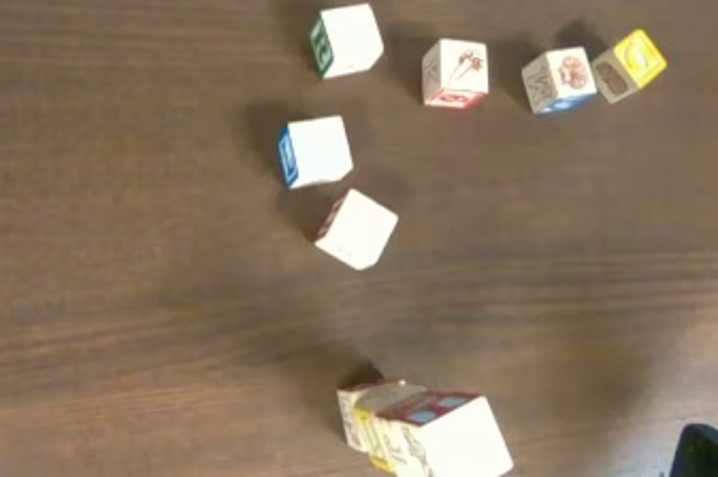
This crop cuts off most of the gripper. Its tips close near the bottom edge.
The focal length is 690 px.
* **tool tip to the block near (346,37) along axis:** 32.2 cm
